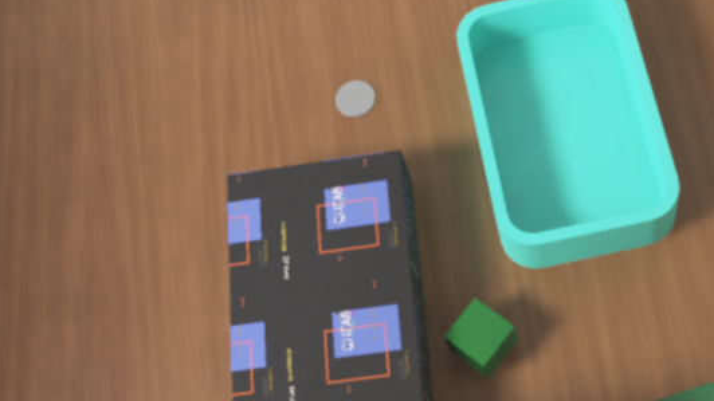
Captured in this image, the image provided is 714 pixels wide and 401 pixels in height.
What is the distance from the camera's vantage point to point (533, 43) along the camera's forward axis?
732 millimetres

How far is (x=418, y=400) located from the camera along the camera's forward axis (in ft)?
2.025

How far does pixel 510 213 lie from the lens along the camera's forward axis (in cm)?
69.2

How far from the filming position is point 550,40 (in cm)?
73.0

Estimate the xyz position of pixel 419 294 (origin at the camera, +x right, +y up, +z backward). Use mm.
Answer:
(34, -52, -665)

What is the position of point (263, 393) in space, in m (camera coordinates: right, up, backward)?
(-0.048, -0.100, -0.634)

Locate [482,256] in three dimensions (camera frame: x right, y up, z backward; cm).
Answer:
(7.2, -3.2, -68.8)

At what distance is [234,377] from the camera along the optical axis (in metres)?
0.641

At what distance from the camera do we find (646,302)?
0.660 meters

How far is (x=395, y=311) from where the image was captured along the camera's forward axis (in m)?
0.638

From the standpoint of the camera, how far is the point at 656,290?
2.170 ft

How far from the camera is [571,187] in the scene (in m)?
0.691
